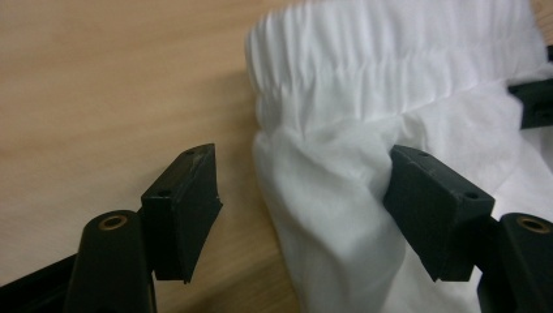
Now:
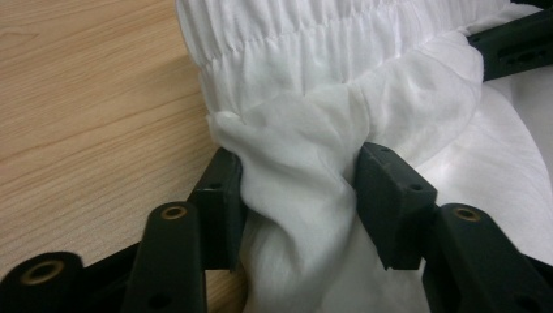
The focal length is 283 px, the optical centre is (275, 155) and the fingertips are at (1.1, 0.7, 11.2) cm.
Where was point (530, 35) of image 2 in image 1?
out of view
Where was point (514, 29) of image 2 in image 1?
[549, 87]
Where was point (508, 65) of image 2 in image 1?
[542, 119]
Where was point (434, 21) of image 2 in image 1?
[479, 70]
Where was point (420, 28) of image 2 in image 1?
[467, 74]
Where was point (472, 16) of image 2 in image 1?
[513, 70]
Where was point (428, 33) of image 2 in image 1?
[474, 79]
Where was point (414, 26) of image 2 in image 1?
[462, 71]
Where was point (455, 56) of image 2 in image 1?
[498, 102]
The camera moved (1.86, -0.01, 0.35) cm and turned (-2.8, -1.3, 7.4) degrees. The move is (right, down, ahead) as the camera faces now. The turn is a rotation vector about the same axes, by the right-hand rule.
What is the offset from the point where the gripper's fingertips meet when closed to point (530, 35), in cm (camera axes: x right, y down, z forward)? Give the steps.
Same point in image 1: out of view, so can't triangulate
Depth ≈ 12.0 cm
Right of the camera = (x − centre x) × depth / focal length = (530 − 275) × 12.0 / 283 = 10.8 cm
Down from the camera = (y − centre y) × depth / focal length = (35 − 155) × 12.0 / 283 = -5.1 cm
From the fingertips = (right, down, depth) − fingertips = (10.8, -5.1, 12.0) − (1.1, 0.7, 11.2) = (9.7, -5.8, 0.8) cm
If I closed now, would that point be between the fingertips? no
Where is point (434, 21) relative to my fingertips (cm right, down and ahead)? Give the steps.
Same point in image 1: (479, 70)
Lens distortion: small
Without the rotation = (479, 70) rotated by (2.8, 1.3, -7.4) degrees = (479, 26)
Shift in x = 479 − 434 = 45 px
Pixels from centre = 479 − 275 = 204 px
Depth = (focal length × move right − pixels from centre × move ahead) / shift = (283 × 1.86 − 204 × 0.35) / 45 = (526.38 − 71.4) / 45 = 454.98 / 45 = 10.1 cm
Right of the camera ≈ 5.8 cm
Down from the camera ≈ -4.9 cm
From the fingertips = (right, down, depth) − fingertips = (5.8, -4.9, 10.1) − (1.1, 0.7, 11.2) = (4.7, -5.6, -1.1) cm
If I closed now, would that point be between the fingertips? no
